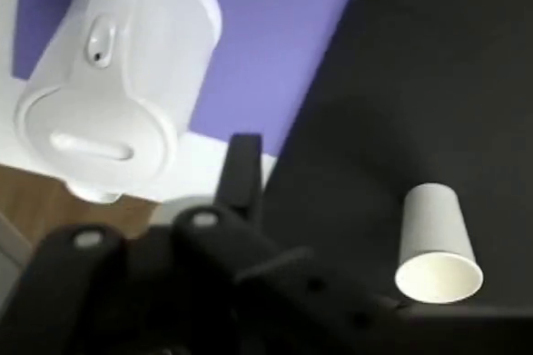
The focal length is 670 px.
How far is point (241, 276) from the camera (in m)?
0.096
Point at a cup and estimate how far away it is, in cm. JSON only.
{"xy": [436, 240], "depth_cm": 67.6}
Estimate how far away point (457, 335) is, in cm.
8.8
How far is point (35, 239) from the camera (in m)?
2.222
